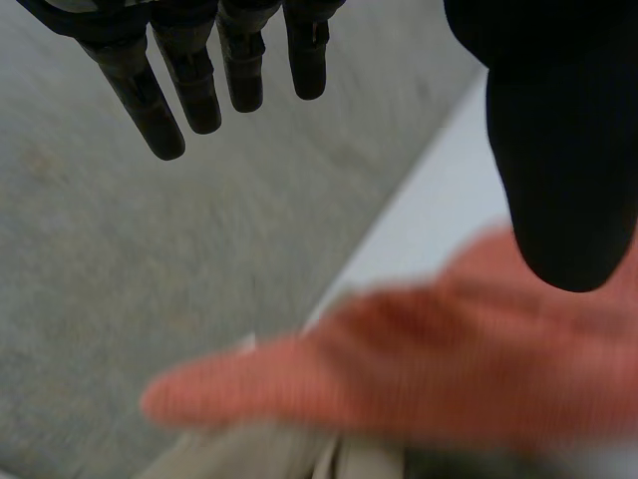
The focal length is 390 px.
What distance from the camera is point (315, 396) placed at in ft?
0.69

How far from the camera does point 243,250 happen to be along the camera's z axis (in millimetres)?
565

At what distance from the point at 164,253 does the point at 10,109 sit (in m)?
0.25

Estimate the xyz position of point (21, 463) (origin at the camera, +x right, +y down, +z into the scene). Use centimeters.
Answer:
(-37.1, 27.4, 48.4)

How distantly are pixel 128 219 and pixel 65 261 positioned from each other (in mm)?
92

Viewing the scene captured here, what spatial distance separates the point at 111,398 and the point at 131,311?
0.386 feet

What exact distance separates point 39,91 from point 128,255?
0.741ft

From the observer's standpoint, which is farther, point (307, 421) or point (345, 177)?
point (345, 177)

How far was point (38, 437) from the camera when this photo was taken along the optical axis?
0.49m

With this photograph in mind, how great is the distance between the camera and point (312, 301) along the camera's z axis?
602 millimetres

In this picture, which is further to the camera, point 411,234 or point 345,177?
point 345,177

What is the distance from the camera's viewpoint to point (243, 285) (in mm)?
567

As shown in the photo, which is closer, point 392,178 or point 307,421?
point 307,421

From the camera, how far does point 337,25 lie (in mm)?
600

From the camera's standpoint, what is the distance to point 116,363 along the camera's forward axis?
0.52 metres

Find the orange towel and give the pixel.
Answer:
(420,369)

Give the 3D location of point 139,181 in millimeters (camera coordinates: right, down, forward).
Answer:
(-240, -82, 516)

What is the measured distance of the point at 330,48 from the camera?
59.8 cm
